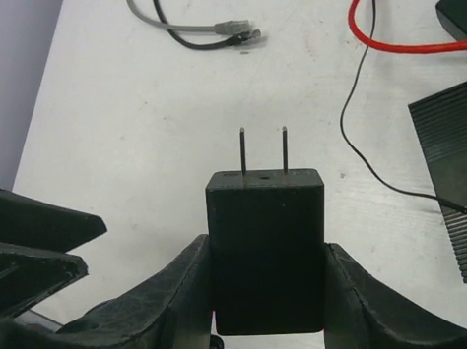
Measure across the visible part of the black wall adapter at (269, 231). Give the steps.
Real span: about 3.4 cm
Edges: (208, 235), (323, 229)
Span in the image = sqrt((323 - 208)^2 + (235 - 229)^2) = 115 px
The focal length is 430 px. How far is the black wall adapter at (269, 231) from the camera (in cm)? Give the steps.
Distance from the camera = focal length * real span / span in the image = 430 * 3.4 / 115 = 12.7 cm
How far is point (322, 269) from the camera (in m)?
0.129
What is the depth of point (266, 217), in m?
0.125
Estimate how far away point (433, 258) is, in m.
0.322
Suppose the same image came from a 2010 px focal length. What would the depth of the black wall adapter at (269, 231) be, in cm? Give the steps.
Distance from the camera = focal length * real span / span in the image = 2010 * 3.4 / 115 = 59.4 cm
